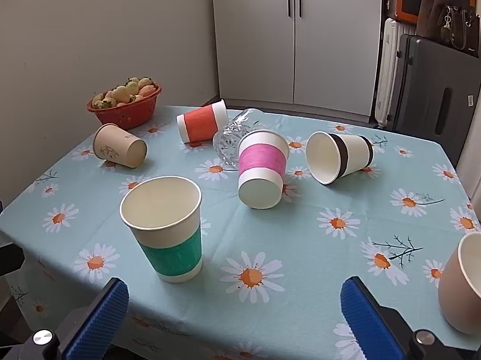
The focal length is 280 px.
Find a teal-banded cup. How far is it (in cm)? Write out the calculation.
Pixel: (162, 213)
Opposite edges: (160, 177), (161, 278)
Span in the image = √((161 - 160)² + (278 - 177)²) = 101 px
True span ≈ 10.3 cm
Distance = focal length × true span / span in the image = 280 × 10.3 / 101 = 28.6 cm
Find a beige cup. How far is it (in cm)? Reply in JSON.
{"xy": [115, 144], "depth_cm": 43.1}
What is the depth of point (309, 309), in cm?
24.5
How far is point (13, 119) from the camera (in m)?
0.569
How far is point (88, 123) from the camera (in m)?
0.867
